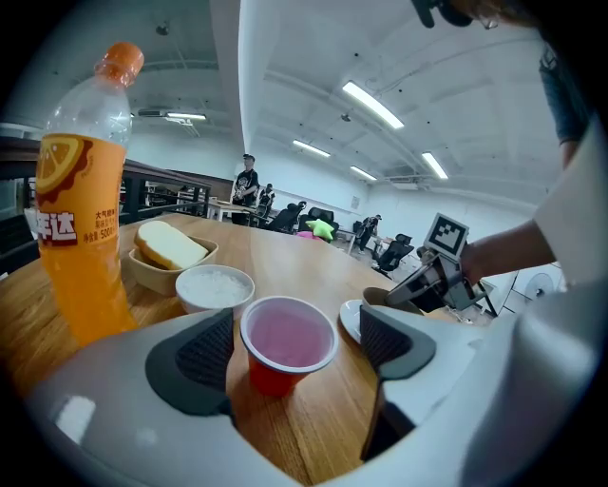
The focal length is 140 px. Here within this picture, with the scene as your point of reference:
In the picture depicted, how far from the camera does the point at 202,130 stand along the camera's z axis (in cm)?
387.9

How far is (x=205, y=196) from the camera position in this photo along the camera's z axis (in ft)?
5.120

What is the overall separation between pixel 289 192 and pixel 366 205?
3.723 m

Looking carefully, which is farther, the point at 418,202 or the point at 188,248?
the point at 418,202

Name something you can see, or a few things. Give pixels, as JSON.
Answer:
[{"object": "orange bottle", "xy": [76, 238]}]

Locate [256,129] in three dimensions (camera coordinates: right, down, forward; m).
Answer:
(-1.574, -3.971, 4.175)

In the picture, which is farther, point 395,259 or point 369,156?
point 369,156

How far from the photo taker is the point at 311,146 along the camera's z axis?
393.6cm

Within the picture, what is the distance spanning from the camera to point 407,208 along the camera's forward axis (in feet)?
15.378

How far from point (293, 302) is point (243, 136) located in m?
3.508

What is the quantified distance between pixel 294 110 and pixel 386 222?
204.48 inches

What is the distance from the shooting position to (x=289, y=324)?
0.125m

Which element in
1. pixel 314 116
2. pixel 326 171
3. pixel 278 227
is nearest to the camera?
pixel 278 227

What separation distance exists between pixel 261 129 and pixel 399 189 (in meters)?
5.772

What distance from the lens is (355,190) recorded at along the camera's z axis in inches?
259.11

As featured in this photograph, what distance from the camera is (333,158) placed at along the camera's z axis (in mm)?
5278

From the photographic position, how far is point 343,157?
16.135ft

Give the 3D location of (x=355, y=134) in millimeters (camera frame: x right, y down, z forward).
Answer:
(1604, -3191, 3509)
